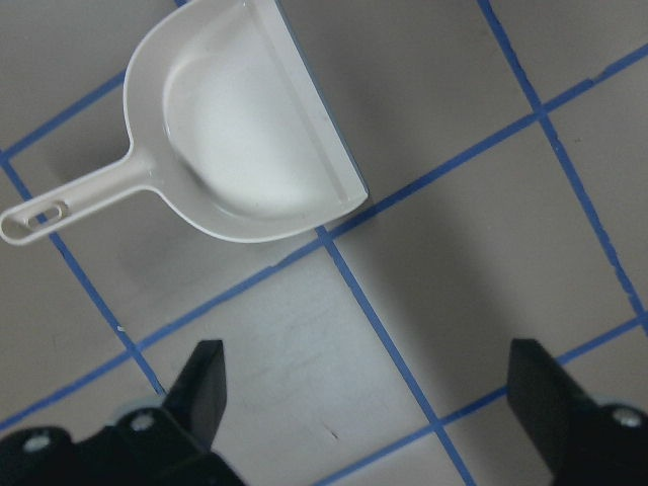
Euclidean the dustpan seen at (243, 133)–the surface at (593, 96) = 34.3cm
depth reading for the dustpan seen at (243, 133) = 43.8cm
depth at the surface at (4, 195) = 48.8cm
the surface at (351, 139) distance to camera = 45.8cm
depth at the surface at (593, 96) = 45.9cm
estimated depth of the surface at (323, 28) = 45.5cm
the surface at (553, 30) depth from viewpoint = 45.5cm
the surface at (252, 90) camera depth = 43.9cm
